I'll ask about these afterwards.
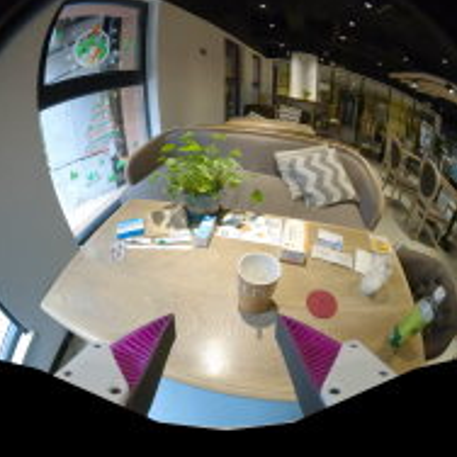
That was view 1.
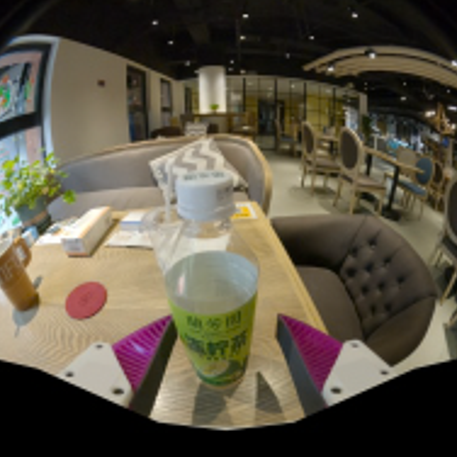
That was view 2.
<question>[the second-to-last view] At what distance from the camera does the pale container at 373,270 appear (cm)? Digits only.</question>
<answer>46.8</answer>
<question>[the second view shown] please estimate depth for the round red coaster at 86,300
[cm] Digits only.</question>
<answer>29.2</answer>
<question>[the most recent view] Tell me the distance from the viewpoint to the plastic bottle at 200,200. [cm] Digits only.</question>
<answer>9.2</answer>
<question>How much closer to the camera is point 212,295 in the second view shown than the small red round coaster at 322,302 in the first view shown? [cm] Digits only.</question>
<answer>39.3</answer>
